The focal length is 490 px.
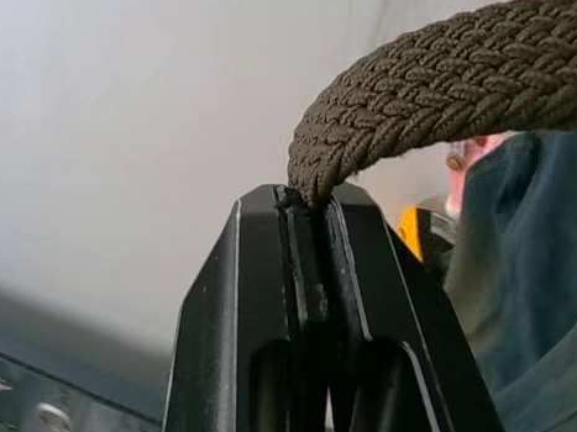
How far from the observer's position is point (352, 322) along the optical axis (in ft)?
0.21

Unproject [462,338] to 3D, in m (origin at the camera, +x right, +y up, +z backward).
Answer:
(0.022, -0.016, -0.063)

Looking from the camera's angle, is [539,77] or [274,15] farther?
[274,15]

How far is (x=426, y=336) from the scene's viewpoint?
62 mm

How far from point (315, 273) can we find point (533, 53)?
4.4cm

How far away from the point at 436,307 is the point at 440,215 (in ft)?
2.27

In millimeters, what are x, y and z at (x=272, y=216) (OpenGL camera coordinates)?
(-2, 0, -76)

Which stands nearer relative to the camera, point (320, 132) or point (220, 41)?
point (320, 132)

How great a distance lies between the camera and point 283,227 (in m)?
0.07

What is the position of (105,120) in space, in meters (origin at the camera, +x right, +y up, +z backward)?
(-0.327, 0.172, -0.859)

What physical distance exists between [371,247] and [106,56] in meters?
0.83

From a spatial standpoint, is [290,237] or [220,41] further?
[220,41]

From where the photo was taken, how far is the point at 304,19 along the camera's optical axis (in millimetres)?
654

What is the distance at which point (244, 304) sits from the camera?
0.06m

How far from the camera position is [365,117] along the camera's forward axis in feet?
0.25

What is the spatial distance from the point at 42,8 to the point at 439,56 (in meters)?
0.88

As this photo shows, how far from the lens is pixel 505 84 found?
0.225ft

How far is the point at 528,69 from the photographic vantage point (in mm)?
68

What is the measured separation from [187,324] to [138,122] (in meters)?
0.83

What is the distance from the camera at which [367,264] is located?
68 millimetres
